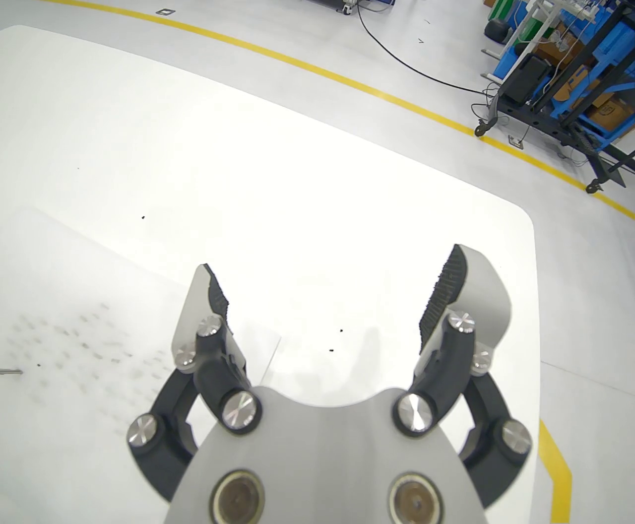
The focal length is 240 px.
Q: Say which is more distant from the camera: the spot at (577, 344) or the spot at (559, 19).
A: spot at (559, 19)
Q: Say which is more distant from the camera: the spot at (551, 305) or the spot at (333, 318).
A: spot at (551, 305)
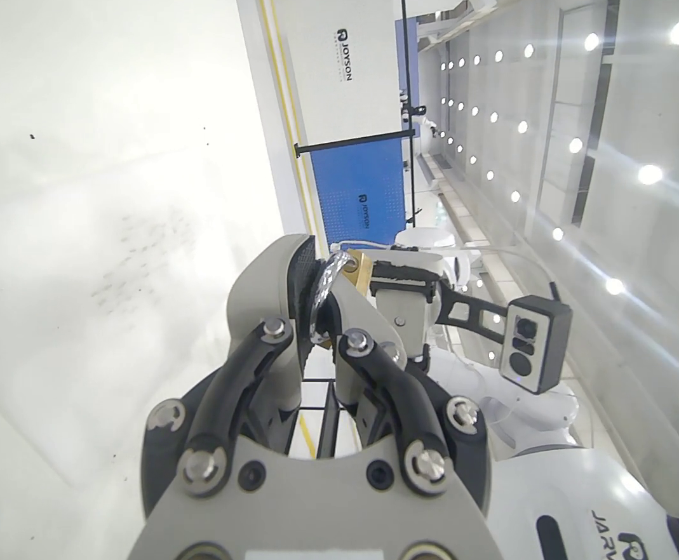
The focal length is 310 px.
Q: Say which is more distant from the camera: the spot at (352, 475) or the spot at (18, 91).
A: spot at (18, 91)
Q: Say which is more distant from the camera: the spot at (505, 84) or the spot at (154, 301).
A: spot at (505, 84)
